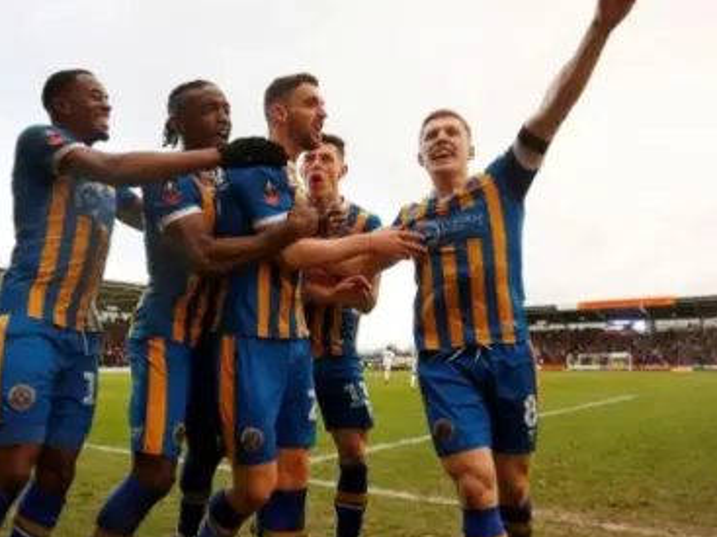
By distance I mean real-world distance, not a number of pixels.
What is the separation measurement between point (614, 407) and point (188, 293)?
1557 cm

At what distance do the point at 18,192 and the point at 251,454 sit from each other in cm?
166

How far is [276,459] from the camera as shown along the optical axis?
318 cm

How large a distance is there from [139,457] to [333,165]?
2.13 metres

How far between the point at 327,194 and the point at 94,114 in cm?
138

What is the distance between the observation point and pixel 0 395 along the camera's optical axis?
2.98 m

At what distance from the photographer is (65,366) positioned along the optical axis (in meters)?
3.25

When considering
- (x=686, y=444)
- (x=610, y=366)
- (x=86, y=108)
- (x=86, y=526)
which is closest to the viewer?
(x=86, y=108)

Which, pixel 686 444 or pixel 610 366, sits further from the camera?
pixel 610 366

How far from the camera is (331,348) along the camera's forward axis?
418 centimetres

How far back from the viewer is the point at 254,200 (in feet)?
10.7

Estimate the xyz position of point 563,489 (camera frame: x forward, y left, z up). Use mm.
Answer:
(6668, -1870, -2021)

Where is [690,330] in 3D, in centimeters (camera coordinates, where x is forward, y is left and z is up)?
(7676, -3444, -653)

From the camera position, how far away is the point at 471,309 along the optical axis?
3.40 metres

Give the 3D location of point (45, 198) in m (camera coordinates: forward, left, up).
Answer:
(3.36, 1.47, 0.33)

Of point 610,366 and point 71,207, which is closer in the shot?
point 71,207

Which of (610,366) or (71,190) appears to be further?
(610,366)

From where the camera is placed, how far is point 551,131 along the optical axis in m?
3.29

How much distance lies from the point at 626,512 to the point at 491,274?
126 inches

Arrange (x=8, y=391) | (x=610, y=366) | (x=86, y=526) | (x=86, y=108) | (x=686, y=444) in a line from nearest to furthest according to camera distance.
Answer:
1. (x=8, y=391)
2. (x=86, y=108)
3. (x=86, y=526)
4. (x=686, y=444)
5. (x=610, y=366)

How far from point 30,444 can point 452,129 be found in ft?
8.18

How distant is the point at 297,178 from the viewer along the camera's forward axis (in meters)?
3.60

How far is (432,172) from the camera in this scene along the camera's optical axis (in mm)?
3774
